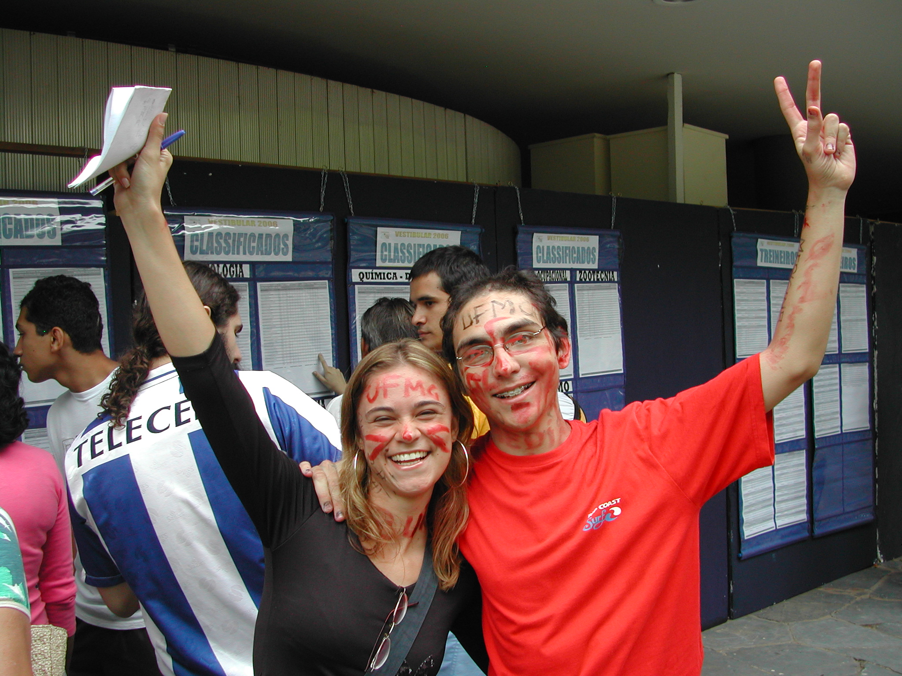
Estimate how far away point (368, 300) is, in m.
3.260
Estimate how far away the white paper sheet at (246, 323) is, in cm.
293.8
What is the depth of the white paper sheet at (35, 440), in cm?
252.3
